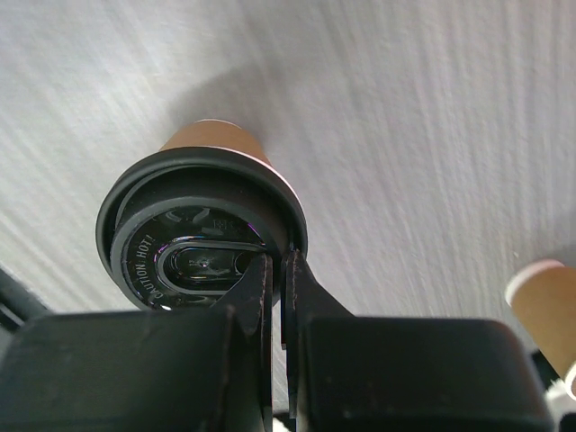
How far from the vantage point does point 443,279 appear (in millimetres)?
317

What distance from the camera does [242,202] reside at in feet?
0.41

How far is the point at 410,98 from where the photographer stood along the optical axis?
0.23 meters

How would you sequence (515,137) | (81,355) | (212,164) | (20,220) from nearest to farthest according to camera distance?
(81,355) → (212,164) → (20,220) → (515,137)

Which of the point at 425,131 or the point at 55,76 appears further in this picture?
the point at 425,131

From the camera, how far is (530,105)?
9.56 inches

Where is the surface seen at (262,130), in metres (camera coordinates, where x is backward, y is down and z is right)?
(-0.225, -0.055, -0.017)

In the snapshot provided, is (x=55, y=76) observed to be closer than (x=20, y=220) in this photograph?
Yes

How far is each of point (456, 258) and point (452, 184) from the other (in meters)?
0.08

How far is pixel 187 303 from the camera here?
0.486 ft

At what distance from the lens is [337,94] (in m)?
0.22

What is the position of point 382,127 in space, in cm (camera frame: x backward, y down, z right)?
(-23.5, -5.9, 6.2)

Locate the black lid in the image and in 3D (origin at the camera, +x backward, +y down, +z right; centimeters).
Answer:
[193,243], at (-13.2, 1.0, -3.6)

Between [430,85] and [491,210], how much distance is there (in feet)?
0.41

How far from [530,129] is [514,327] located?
10.92 inches

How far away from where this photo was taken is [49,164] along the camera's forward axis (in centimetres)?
21.6

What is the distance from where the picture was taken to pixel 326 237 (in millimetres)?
274

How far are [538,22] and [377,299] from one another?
0.762ft
